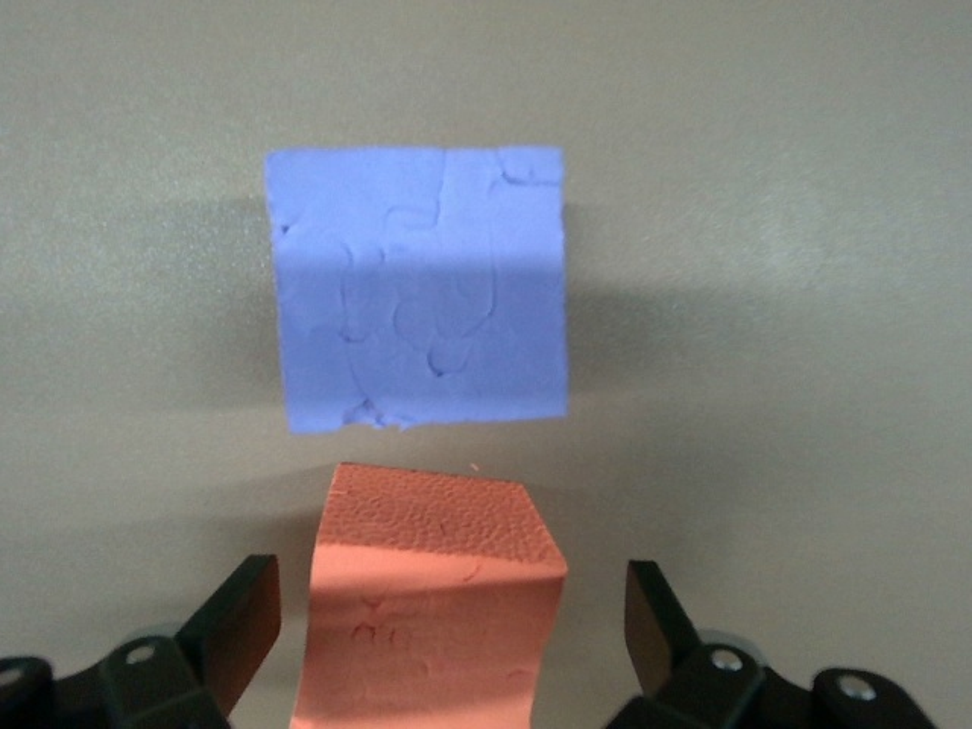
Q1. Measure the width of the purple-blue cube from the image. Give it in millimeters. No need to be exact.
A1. 60 millimetres

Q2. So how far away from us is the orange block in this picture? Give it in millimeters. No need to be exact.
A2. 136 millimetres

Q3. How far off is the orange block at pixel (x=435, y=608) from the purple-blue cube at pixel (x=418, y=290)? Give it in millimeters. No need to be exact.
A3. 73 millimetres

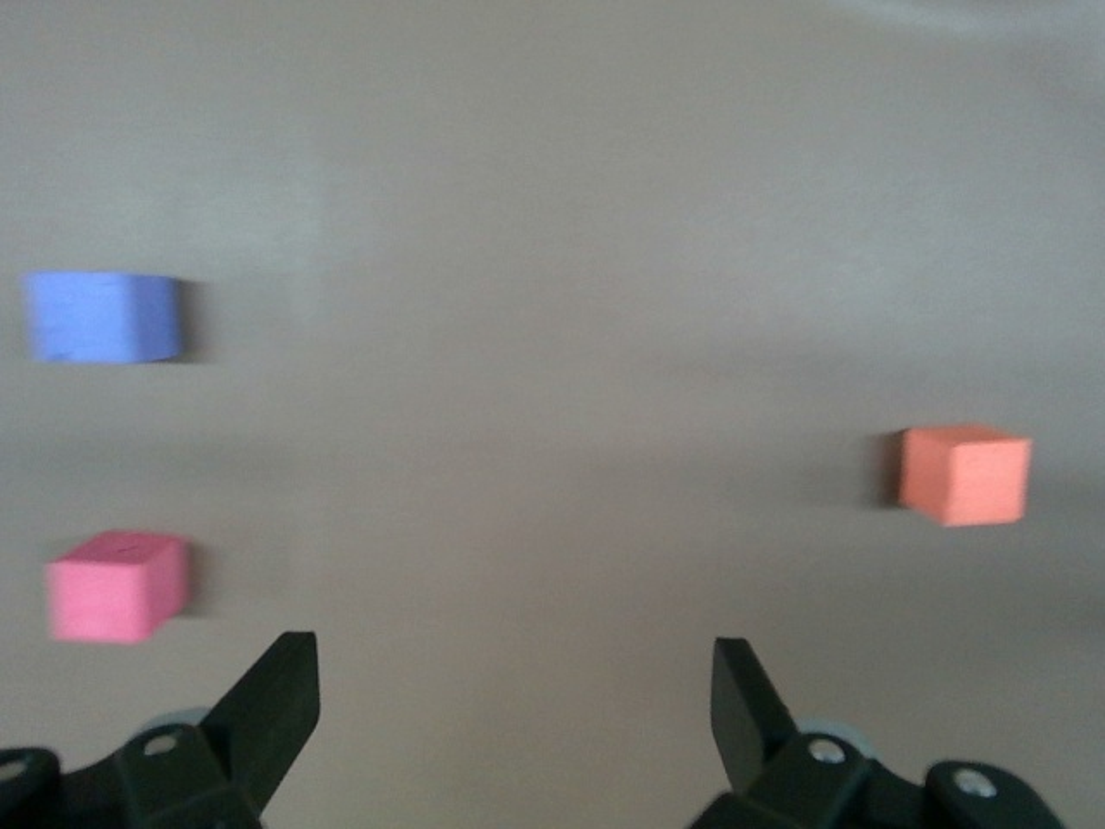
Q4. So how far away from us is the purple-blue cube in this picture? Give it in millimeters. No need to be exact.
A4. 433 millimetres

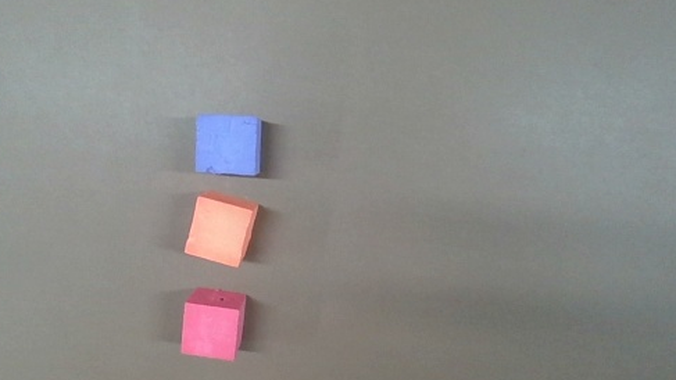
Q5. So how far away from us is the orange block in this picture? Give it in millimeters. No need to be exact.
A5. 564 millimetres

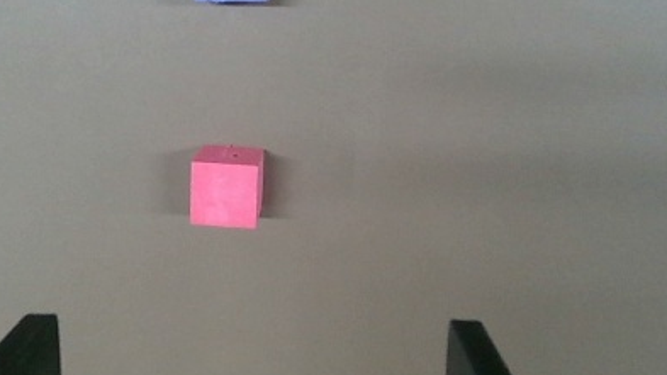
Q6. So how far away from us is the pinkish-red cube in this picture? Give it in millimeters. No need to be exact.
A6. 585 millimetres

